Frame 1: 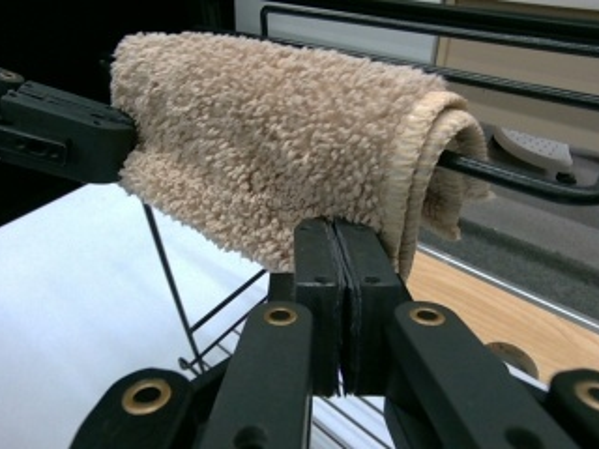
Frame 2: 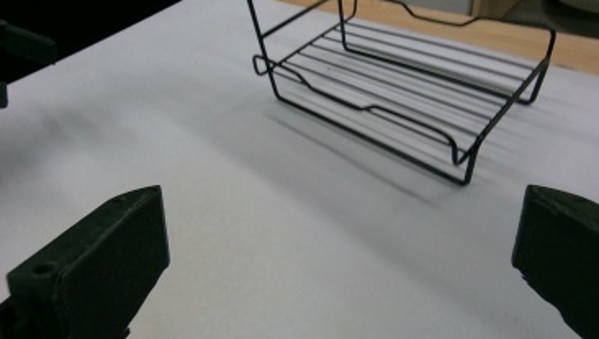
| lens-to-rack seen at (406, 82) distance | 33.5 cm. |
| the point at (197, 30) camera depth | 51.3 cm. |
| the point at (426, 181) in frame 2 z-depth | 25.2 cm. |
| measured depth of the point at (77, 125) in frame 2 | 39.2 cm. |
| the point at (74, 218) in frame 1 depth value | 51.6 cm. |
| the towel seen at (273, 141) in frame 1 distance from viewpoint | 12.4 cm. |
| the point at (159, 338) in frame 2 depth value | 20.8 cm. |
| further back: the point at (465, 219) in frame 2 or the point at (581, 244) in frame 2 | The point at (465, 219) in frame 2. |
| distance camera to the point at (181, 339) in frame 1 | 37.1 cm. |
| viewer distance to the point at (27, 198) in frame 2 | 31.9 cm. |
